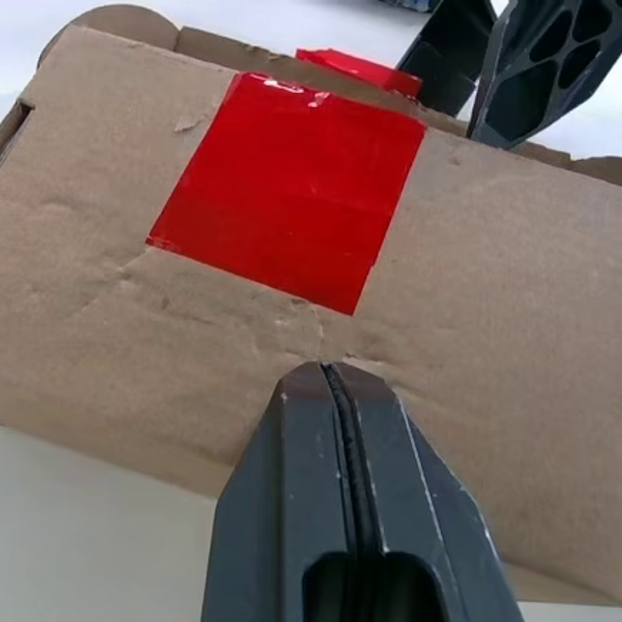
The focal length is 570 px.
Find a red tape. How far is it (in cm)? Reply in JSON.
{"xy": [284, 196], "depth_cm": 11.9}
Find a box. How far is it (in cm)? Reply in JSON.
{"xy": [94, 293], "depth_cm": 10.7}
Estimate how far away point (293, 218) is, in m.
0.117
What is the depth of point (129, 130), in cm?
12.3
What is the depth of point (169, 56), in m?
0.131
